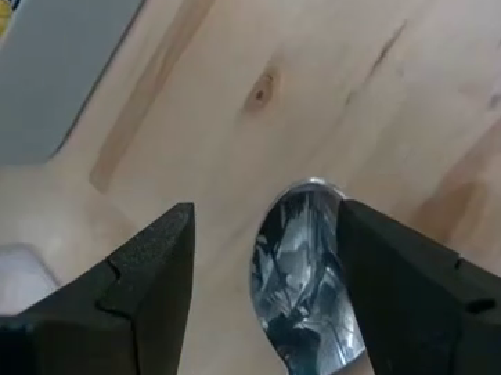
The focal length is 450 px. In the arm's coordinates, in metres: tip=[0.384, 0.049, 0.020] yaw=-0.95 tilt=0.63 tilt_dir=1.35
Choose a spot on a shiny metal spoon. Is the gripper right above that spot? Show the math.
Shiny metal spoon: at (299, 294)
Spot straight below the gripper: (302, 213)
Gap right in the picture ≈ -0.001 m
Gap up in the picture ≈ -0.024 m
Picture right, in the arm's axes = (cos(yaw), sin(yaw)) = (cos(-0.95), sin(-0.95)) = (0.582, -0.813)
Picture up, in the arm's axes = (-sin(yaw), cos(yaw)) = (0.813, 0.582)
Move = gap right × picture right + gap up × picture up = -0.001 × (0.582, -0.813) + (-0.024) × (0.813, 0.582) = (-0.020, -0.013) m
New position = tip + move = (0.384, 0.049) + (-0.020, -0.013) = (0.364, 0.036) m
Distance to move = √((-0.020)² + (-0.013)²) = 0.024 m
Lined up (within 0.02 m)? 0.024 ≥ 0.02, so no
